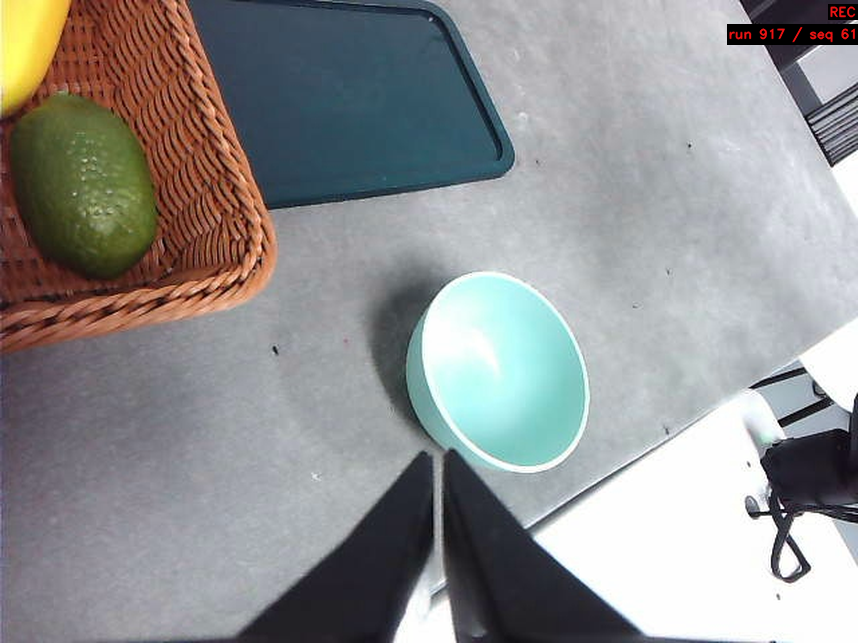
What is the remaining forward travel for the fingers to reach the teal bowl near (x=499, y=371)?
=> 27.6 centimeters in the pointing direction.
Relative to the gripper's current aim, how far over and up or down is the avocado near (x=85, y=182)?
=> I'd say 14.7 centimeters left and 3.7 centimeters up.
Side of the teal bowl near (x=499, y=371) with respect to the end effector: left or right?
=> Hmm, right.
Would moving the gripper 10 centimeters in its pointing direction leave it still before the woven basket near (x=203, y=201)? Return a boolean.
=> true
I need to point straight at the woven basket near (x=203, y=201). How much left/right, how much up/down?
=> The offset is 11.7 centimeters left and 2.2 centimeters up.
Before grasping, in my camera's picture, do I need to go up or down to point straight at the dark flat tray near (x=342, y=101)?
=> In the picture, up.
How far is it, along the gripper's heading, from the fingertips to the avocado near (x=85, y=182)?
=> Something like 15.2 centimeters.
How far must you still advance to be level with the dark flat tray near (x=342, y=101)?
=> The dark flat tray near (x=342, y=101): 35.1 centimeters.
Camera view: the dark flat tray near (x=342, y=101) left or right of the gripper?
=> That's left.
